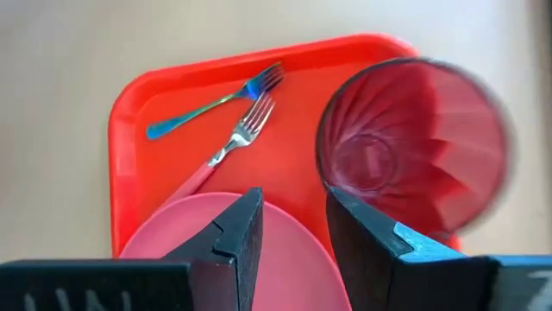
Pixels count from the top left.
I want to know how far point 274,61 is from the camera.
Point 274,61 sits about 30.3 centimeters away.
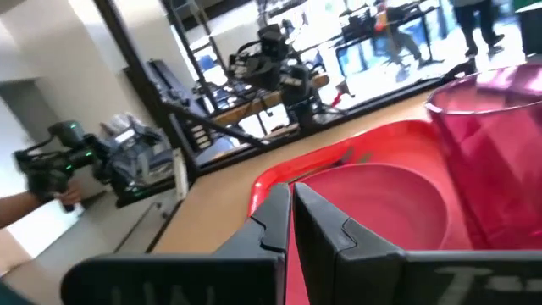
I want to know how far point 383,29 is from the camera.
Point 383,29 sits about 364.9 centimeters away.
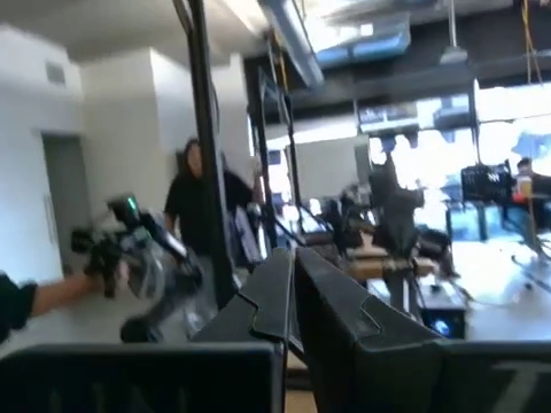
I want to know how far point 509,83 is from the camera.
Point 509,83 sits about 356.0 centimeters away.
